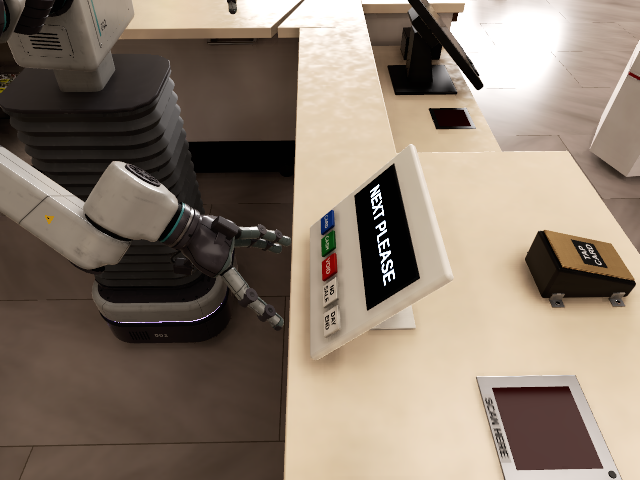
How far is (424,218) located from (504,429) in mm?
329

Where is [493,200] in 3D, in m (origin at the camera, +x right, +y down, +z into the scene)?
(0.392, -0.089, 1.021)

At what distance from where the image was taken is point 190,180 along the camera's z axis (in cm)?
152.3

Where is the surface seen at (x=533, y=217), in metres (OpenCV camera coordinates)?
(0.464, -0.049, 0.982)

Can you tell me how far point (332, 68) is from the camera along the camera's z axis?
148.6cm

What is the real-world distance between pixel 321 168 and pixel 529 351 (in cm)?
61.2

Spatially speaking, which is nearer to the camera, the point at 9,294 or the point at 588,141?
the point at 9,294

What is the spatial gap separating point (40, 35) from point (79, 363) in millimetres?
1204

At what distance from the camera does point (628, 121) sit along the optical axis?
2.329 metres

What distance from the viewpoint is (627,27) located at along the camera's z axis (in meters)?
3.964

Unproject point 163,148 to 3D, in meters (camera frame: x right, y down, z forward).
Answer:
(-0.431, -0.252, 1.245)

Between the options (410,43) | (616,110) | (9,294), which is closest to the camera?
(410,43)

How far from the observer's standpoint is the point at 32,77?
1220 mm

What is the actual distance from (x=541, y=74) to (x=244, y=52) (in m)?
2.410

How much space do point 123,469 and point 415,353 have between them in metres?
1.176

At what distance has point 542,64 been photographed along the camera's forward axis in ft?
11.343

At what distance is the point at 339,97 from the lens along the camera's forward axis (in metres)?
1.351

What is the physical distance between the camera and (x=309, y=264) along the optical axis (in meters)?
0.888

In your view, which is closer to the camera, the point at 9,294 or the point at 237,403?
the point at 237,403

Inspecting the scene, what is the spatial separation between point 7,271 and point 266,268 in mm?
1155

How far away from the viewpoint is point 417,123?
1.585m

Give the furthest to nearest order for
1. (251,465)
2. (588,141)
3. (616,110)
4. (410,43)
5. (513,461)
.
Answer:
(588,141)
(616,110)
(410,43)
(251,465)
(513,461)

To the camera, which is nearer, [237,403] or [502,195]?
[502,195]
